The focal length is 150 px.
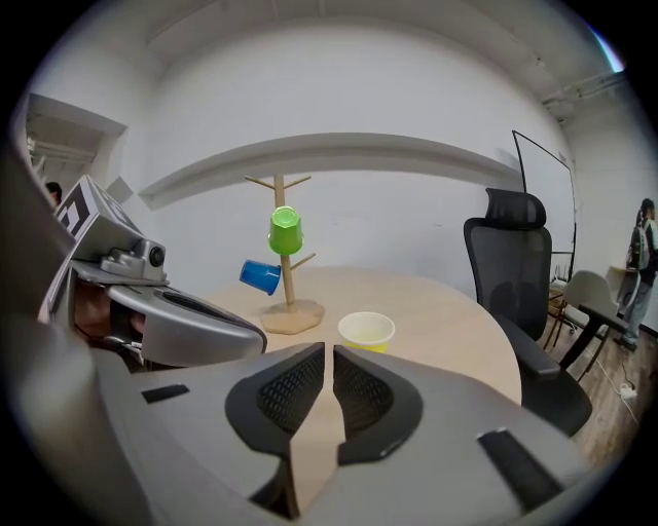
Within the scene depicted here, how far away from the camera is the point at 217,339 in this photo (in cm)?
7.8

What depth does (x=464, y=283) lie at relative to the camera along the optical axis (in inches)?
38.55

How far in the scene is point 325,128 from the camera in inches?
25.81

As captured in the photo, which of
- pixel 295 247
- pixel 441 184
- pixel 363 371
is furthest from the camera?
pixel 441 184

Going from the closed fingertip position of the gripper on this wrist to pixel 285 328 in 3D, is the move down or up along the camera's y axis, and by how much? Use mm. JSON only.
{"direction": "down", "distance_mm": 82}

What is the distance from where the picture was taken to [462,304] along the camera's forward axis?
13.78 inches

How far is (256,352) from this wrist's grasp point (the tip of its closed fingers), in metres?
0.046

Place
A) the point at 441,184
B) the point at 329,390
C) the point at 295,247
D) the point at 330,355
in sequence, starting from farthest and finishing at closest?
the point at 441,184 > the point at 295,247 > the point at 330,355 > the point at 329,390

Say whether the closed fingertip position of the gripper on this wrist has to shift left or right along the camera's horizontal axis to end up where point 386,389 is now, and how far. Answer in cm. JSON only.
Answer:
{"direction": "right", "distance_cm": 3.0}

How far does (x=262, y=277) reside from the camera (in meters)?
0.306

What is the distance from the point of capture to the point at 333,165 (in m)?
0.834

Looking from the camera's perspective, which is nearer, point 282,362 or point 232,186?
point 282,362

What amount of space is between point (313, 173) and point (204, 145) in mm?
721

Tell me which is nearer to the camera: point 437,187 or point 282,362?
point 282,362

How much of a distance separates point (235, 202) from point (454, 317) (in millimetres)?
1190

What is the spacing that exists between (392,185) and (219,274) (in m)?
1.295

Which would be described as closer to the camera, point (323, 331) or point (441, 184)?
point (323, 331)

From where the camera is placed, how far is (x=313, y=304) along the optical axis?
0.416m

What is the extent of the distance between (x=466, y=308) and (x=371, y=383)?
17.20 inches

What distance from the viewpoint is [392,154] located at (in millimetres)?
813

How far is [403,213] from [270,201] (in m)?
0.818

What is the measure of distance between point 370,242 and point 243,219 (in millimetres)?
816

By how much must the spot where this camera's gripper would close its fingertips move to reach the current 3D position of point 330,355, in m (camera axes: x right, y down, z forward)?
(0.008, 0.101, 0.134)

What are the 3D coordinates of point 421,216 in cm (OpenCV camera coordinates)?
(58.2, -31.2, 88.9)

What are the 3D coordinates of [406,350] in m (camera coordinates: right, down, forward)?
(0.132, 0.148, 0.232)

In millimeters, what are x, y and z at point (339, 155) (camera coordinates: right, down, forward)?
(59, -657, 821)

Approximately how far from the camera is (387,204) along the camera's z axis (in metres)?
0.879
